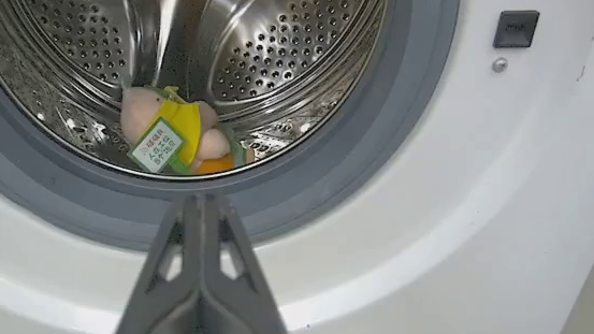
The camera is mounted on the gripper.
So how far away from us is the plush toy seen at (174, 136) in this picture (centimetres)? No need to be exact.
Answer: 50 cm
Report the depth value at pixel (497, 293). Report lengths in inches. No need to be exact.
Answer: 17 in
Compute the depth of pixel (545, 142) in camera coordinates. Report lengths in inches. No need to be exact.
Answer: 14 in
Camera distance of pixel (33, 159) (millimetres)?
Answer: 376 mm
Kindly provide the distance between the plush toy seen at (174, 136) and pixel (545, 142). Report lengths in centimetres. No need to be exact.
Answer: 31 cm
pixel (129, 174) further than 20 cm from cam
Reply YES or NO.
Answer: YES
